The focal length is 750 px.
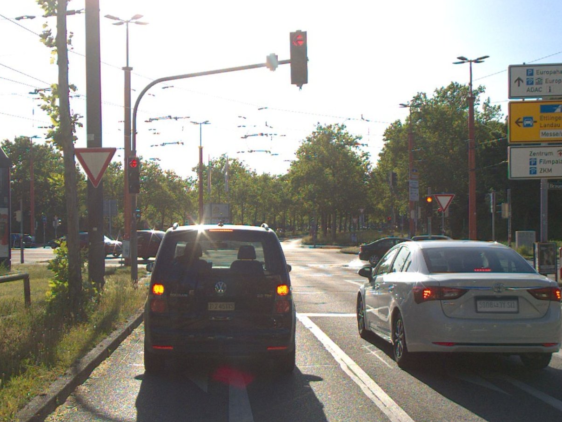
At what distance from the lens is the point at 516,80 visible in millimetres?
23105

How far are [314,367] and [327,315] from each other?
6.24 meters

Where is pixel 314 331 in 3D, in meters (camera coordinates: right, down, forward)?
(0.54, 1.84, 12.06)

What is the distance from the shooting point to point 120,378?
7895 mm

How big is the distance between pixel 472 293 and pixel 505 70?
1624cm

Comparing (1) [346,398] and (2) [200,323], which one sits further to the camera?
(2) [200,323]

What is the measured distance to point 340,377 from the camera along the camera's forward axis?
825 cm

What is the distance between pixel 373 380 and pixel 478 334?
1.25m

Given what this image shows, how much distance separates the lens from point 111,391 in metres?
7.27

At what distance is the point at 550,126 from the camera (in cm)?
2301

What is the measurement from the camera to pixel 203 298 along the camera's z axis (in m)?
7.61

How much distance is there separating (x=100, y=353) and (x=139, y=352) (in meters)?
1.04

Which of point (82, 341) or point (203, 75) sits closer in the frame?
point (82, 341)

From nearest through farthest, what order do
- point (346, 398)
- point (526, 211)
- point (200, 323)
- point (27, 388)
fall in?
point (27, 388), point (346, 398), point (200, 323), point (526, 211)

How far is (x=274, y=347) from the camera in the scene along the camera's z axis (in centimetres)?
794

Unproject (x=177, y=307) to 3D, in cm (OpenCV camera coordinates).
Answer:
(-110, 98, 790)

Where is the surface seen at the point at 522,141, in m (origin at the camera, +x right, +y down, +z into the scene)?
(7.19, -1.97, 23.06)

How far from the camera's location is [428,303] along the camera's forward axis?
8.47 metres

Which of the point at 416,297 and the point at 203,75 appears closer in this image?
the point at 416,297

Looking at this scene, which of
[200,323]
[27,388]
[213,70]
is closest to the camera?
[27,388]

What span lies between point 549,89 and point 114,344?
17525mm

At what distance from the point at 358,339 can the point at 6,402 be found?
20.6 ft

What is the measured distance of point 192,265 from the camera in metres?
9.58
